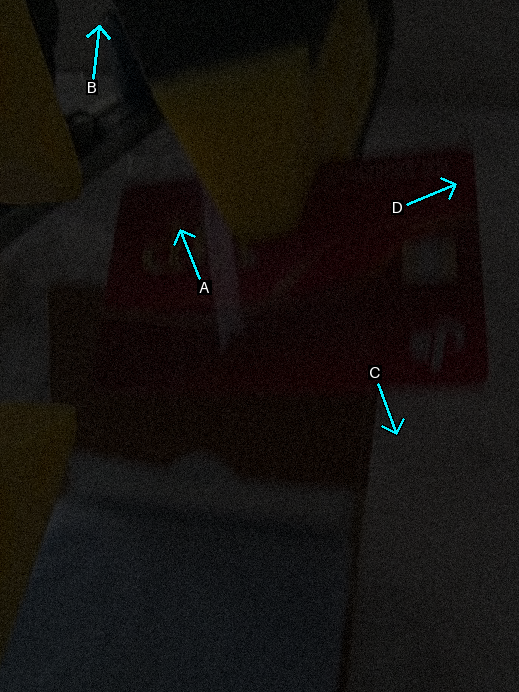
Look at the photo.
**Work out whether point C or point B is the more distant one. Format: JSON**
{"value": "point B"}

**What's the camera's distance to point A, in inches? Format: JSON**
{"value_in": 5.6}

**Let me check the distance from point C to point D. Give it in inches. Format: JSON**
{"value_in": 5.2}

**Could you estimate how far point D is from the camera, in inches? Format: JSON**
{"value_in": 4.9}

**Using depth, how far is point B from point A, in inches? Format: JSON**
{"value_in": 25.9}

